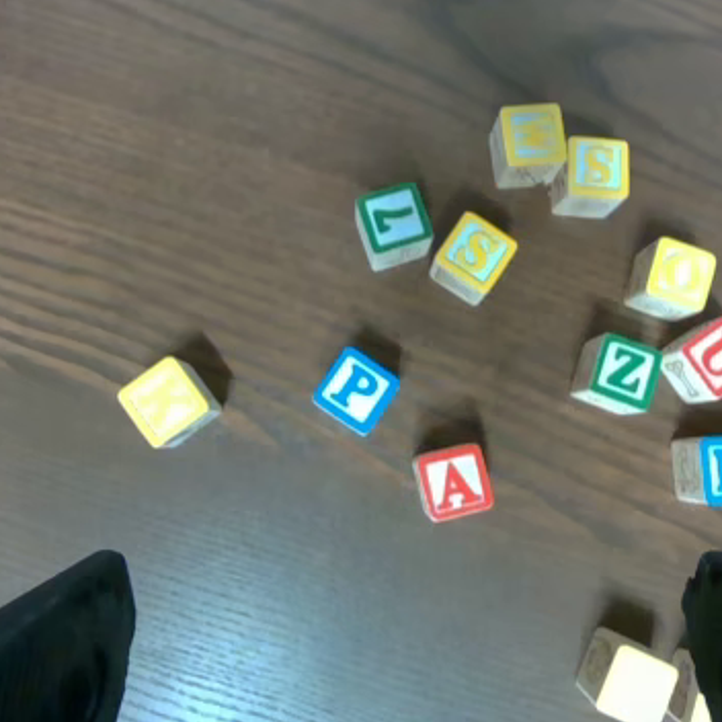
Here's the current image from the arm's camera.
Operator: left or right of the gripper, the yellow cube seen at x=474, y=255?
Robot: Right
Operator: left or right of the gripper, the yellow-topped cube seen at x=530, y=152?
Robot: Right
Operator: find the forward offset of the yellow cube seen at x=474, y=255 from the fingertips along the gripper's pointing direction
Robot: 23.3 cm
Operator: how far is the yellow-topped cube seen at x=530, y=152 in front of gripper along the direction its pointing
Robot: 26.3 cm
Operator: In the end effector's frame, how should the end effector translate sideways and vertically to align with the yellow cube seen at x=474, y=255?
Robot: Right 3.3 cm and down 2.4 cm
